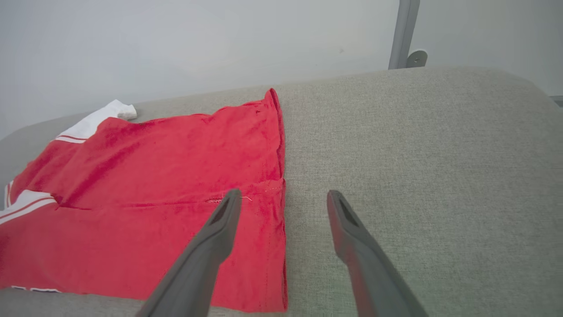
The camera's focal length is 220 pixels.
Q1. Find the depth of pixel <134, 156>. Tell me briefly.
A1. Looks like 0.283 m.

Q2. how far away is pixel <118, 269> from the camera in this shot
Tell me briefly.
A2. 0.198 m or so.

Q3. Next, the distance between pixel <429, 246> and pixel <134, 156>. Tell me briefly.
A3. Roughly 0.337 m in a straight line.

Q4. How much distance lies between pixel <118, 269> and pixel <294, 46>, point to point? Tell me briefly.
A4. About 0.468 m, straight-line.

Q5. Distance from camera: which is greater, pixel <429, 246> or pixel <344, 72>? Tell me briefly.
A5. pixel <344, 72>

